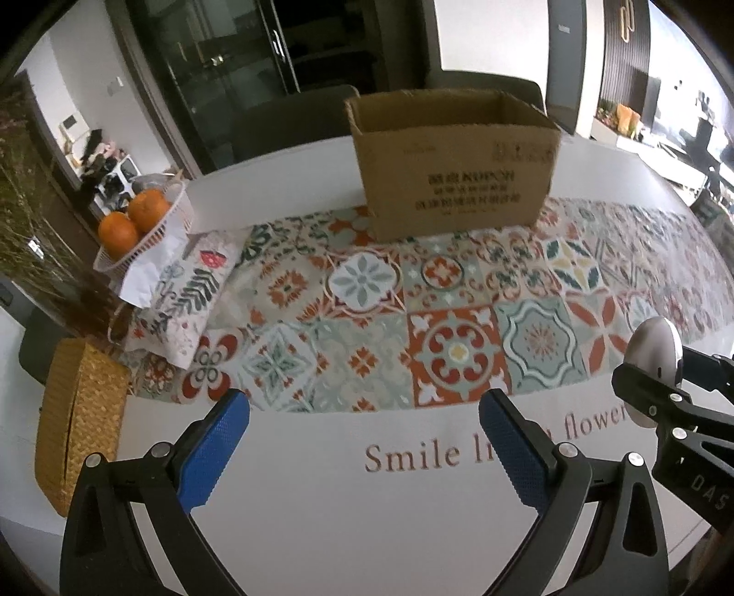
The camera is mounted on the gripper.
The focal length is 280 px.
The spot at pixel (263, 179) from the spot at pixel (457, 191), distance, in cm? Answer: 41.1 centimeters.
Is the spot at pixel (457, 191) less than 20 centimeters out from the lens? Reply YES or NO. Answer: NO.
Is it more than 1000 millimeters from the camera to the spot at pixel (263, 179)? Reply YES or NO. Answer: NO.
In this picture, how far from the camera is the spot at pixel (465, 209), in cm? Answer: 30.6 centimeters.
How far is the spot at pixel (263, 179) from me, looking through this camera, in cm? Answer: 51.1 centimeters.
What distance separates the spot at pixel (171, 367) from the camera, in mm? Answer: 303 millimeters.
